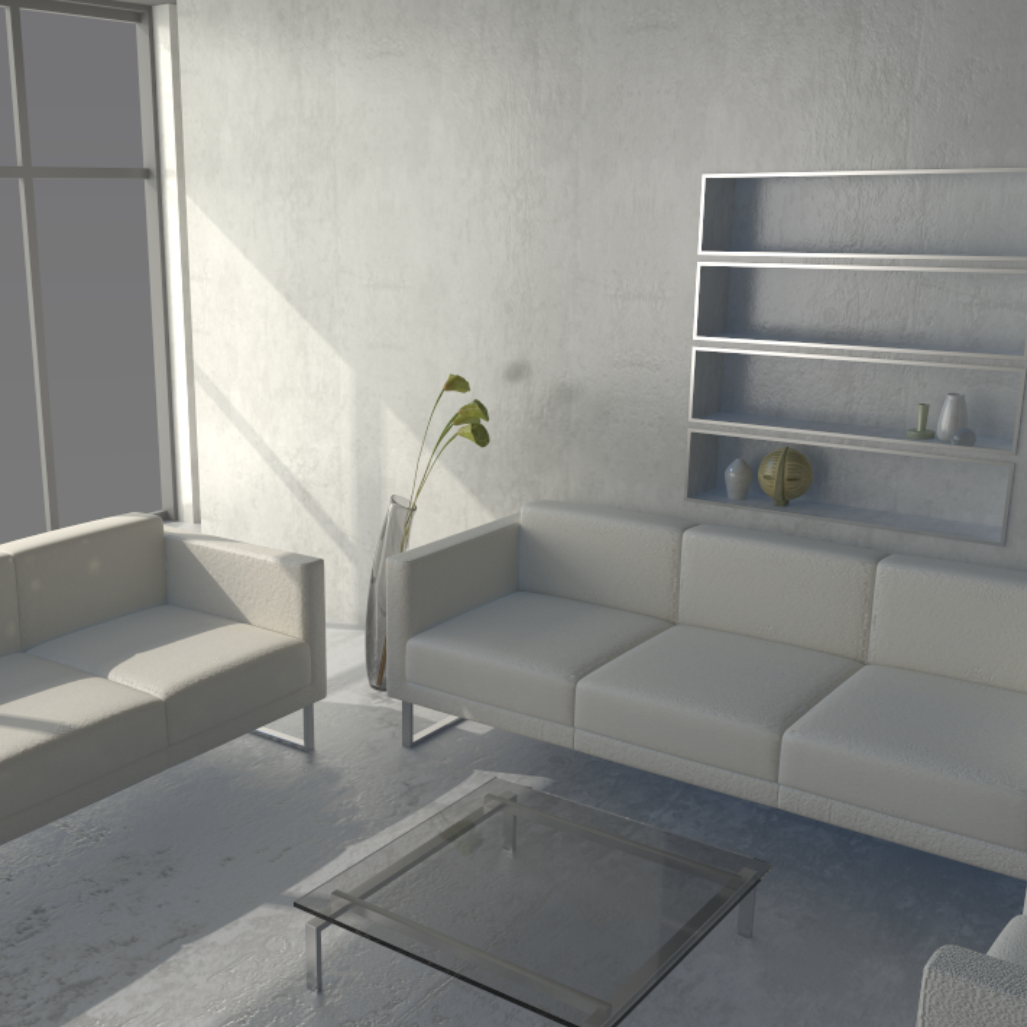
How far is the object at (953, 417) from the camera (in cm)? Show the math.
Endpoints: (960, 393), (945, 442)
True size ≈ 14.5 cm
Size in the image = √((960 - 945)² + (442 - 393)²) = 51 px
Focal length ≈ 1280 px
Depth = focal length · true size / size in the image = 1280 · 14.5 / 51 = 363.9 cm
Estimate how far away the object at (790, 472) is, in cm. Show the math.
Endpoints: (762, 489), (808, 459)
True size ≈ 16.8 cm
Size in the image = √((808 - 762)² + (489 - 459)²) = 55 px
Depth = focal length · true size / size in the image = 1280 · 16.8 / 55 = 391.0 cm
